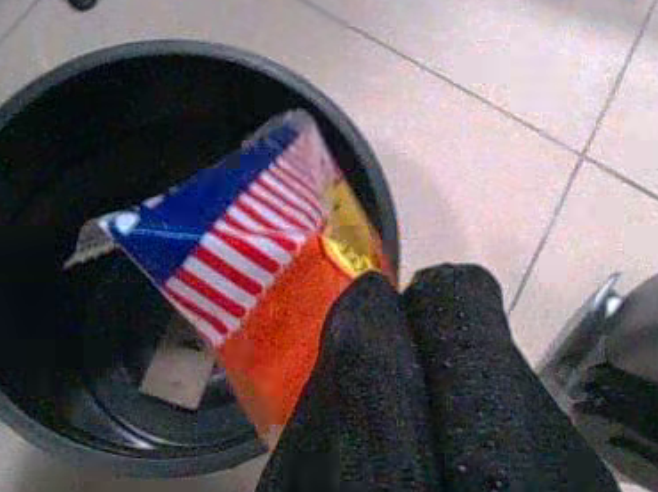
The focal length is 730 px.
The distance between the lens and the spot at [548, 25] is 82.2 cm.
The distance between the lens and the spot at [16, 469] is 60.5 cm.
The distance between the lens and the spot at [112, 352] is 62.8 cm.
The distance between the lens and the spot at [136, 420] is 60.9 cm.
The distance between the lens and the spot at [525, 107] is 78.4 cm.
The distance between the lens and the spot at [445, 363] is 7.1 cm.
